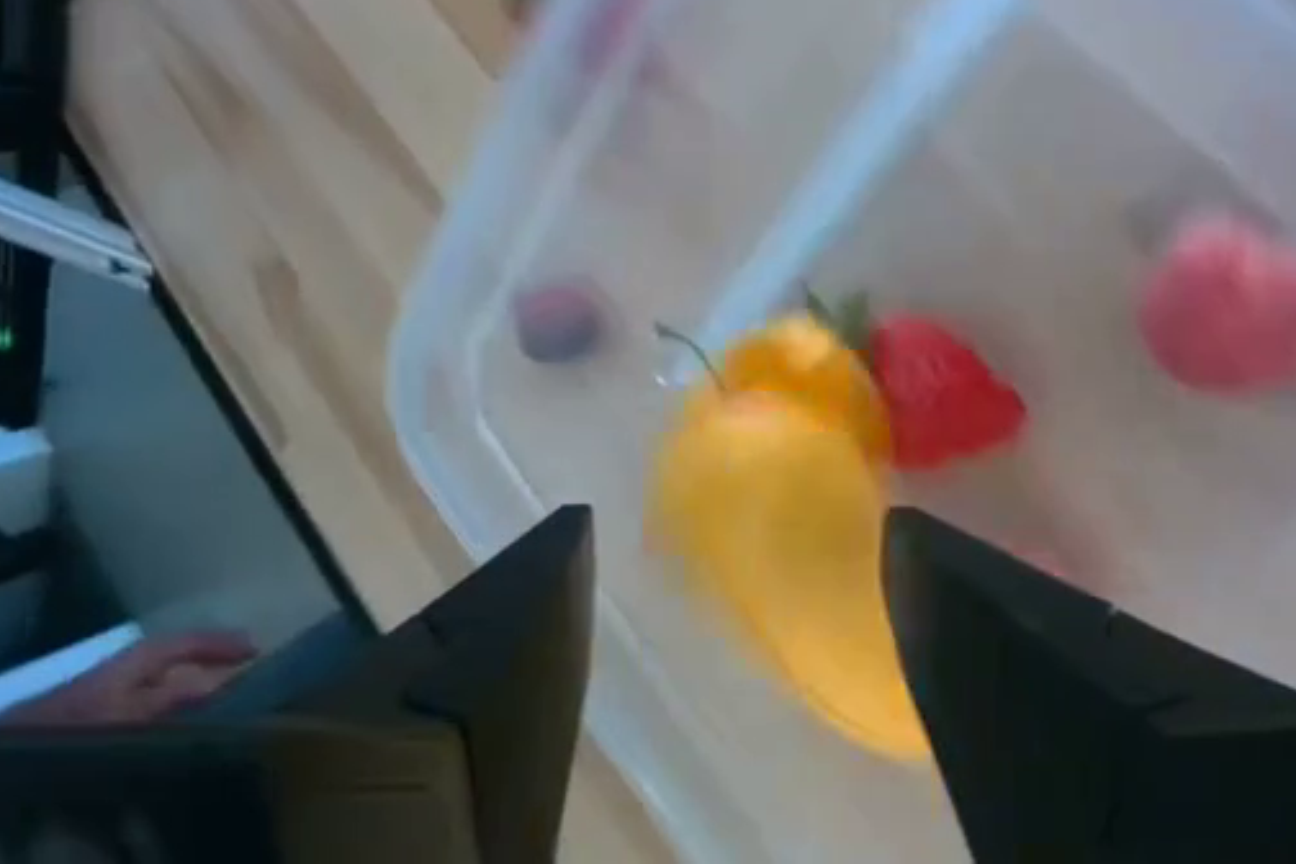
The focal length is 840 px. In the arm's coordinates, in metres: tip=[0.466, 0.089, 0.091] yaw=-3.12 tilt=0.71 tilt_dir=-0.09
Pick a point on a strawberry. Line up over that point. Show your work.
Strawberry: pixel (955, 410)
Going straight down, the gripper lands at: (1024, 394)
Offset right in the picture: about -0.012 m
Offset up in the picture: about -0.004 m
Picture right, in the arm's axes = (cos(yaw), sin(yaw)) = (cos(-3.12), sin(-3.12)) = (-1.000, -0.022)
Picture up, in the arm's axes = (-sin(yaw), cos(yaw)) = (0.022, -1.000)
Move = offset right * picture right + offset up * picture up = -0.012 * (-1.000, -0.022) + (-0.004) * (0.022, -1.000) = (0.012, 0.004) m
New position = tip + move = (0.466, 0.089) + (0.012, 0.004) = (0.478, 0.093) m
Length of the move = sqrt(0.012^2 + 0.004^2) = 0.013 m
Lined up before the move (within 0.02 m)? 0.013 < 0.02, so yes
